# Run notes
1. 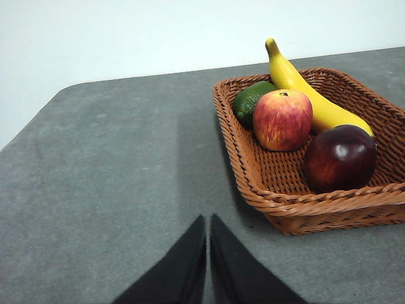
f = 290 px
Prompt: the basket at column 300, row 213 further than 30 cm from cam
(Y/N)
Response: N

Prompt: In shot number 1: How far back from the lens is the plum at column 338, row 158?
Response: roughly 25.5 cm

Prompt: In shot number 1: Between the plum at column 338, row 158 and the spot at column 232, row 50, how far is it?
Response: roughly 50.8 cm

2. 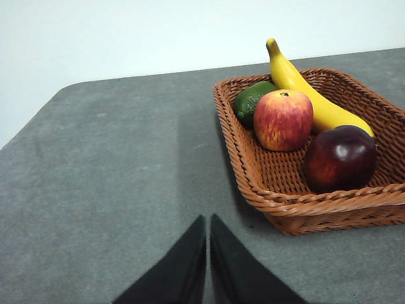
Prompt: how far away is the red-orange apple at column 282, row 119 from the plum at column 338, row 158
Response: roughly 8.4 cm

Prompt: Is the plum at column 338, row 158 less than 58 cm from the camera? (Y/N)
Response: Y

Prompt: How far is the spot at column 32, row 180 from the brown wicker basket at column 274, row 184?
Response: roughly 29.7 cm

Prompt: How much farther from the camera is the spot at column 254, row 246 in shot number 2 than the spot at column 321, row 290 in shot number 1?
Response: 3.9 cm

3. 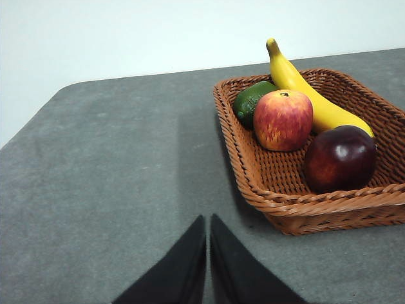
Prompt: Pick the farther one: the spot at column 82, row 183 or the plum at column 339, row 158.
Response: the spot at column 82, row 183

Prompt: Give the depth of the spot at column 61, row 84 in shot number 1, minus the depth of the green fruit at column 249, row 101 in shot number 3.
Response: 31.6 cm

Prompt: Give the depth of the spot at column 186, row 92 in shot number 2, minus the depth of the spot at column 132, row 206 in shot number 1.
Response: 28.0 cm

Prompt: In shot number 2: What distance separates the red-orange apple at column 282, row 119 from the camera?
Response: roughly 32.2 cm

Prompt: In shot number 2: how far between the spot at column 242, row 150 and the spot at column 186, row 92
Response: roughly 35.3 cm

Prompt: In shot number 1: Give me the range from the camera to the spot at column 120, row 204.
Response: roughly 32.0 cm

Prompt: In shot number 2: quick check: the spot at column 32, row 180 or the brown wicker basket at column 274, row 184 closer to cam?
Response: the brown wicker basket at column 274, row 184

